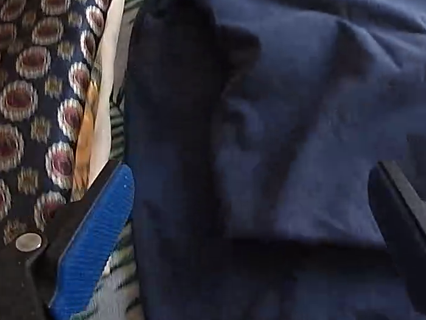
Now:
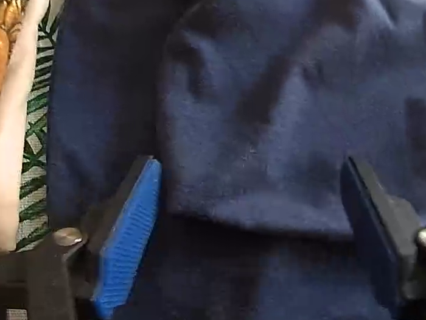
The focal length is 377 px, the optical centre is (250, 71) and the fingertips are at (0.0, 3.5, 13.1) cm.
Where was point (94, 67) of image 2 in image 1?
[157, 131]
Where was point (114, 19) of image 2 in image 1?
[168, 90]
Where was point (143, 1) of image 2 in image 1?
[191, 74]
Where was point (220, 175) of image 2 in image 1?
[263, 207]
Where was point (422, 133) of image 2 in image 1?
[424, 162]
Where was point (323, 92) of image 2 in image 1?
[344, 133]
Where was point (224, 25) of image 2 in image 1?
[259, 90]
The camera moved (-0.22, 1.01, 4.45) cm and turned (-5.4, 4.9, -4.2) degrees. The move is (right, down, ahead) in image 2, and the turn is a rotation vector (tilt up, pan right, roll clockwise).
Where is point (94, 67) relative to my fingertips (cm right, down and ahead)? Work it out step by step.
Same point in image 1: (157, 131)
Lens distortion: too large to triangulate
Depth: about 14.1 cm
Right of the camera: about -6.2 cm
Down from the camera: about -0.2 cm
From the fingertips = (right, down, depth) - fingertips = (-6.2, -0.2, 14.1) - (0.0, 3.5, 13.1) = (-6.2, -3.7, 1.0) cm
Between the fingers? no
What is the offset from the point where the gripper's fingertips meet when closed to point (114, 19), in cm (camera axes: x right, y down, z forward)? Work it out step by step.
Same point in image 1: (168, 90)
Lens distortion: too large to triangulate
Depth: about 15.6 cm
Right of the camera: about -6.0 cm
Down from the camera: about -2.3 cm
From the fingertips = (right, down, depth) - fingertips = (-6.0, -2.3, 15.6) - (0.0, 3.5, 13.1) = (-6.0, -5.8, 2.5) cm
Between the fingers? no
